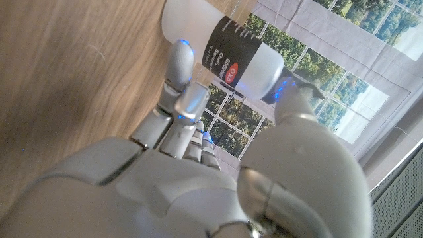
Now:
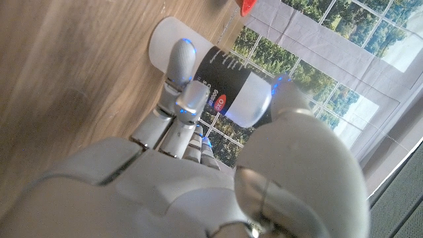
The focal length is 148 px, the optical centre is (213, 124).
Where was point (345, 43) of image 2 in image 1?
[355, 30]
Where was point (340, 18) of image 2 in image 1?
[350, 3]
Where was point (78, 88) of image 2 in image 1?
[98, 48]
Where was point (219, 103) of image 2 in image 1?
[230, 73]
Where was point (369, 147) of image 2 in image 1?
[376, 138]
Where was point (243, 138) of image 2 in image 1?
[248, 127]
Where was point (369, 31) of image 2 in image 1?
[381, 17]
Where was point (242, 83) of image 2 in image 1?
[254, 52]
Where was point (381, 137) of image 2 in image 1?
[389, 128]
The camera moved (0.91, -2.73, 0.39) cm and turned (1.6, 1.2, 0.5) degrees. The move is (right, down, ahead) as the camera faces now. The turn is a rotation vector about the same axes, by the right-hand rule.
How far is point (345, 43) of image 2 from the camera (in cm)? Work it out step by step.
In image 1: (355, 30)
Lens distortion: small, but non-square pixels can throw off triangulation
Estimated depth ≈ 62.3 cm
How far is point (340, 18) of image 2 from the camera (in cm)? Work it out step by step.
In image 1: (350, 3)
Lens distortion: small, but non-square pixels can throw off triangulation
Estimated depth ≈ 61.5 cm
